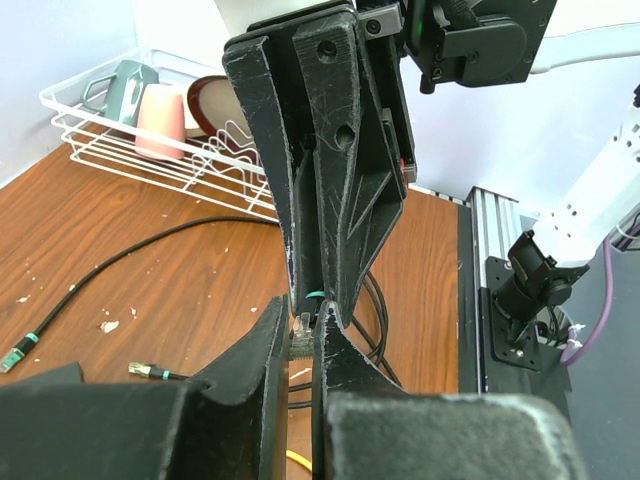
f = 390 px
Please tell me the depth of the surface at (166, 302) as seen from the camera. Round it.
about 0.50 meters
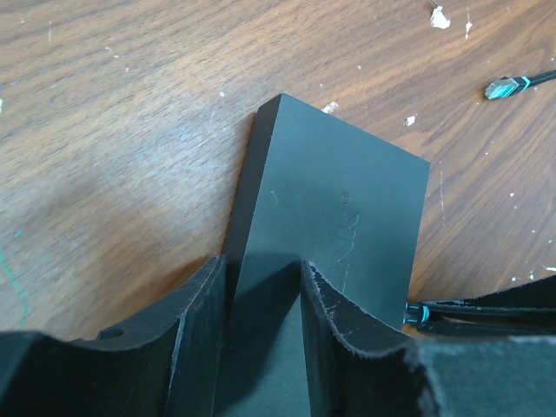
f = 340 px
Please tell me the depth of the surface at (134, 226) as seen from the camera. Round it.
about 0.15 meters
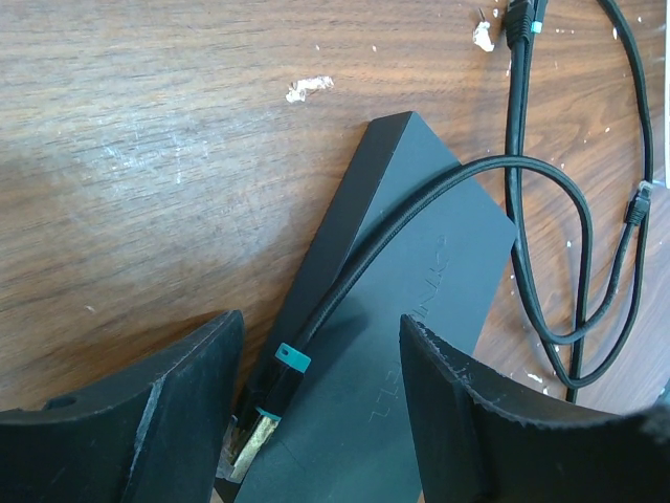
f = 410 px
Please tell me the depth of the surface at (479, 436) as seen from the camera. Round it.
about 0.07 meters
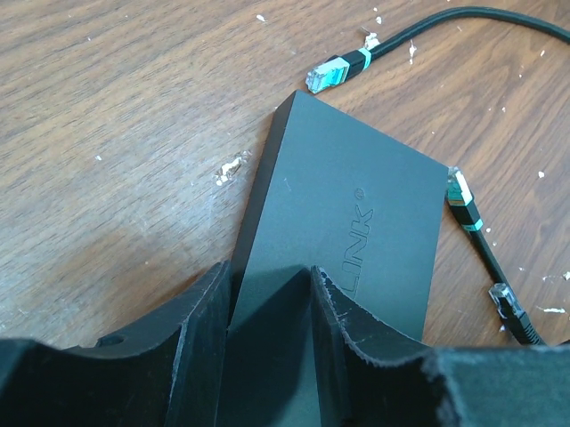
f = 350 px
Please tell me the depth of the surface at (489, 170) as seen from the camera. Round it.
about 0.25 meters
